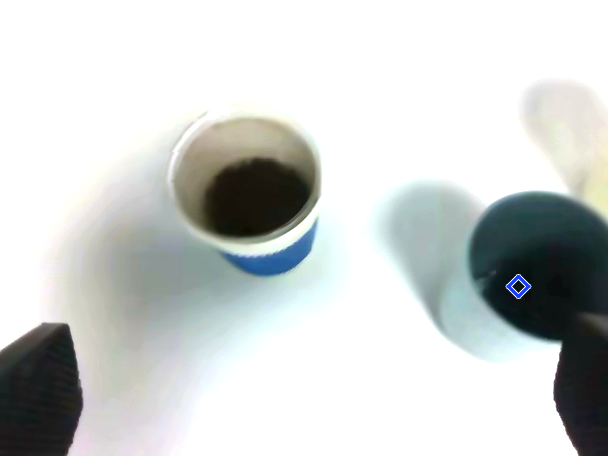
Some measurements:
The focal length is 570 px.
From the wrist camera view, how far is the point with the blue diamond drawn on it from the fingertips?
24.5 cm

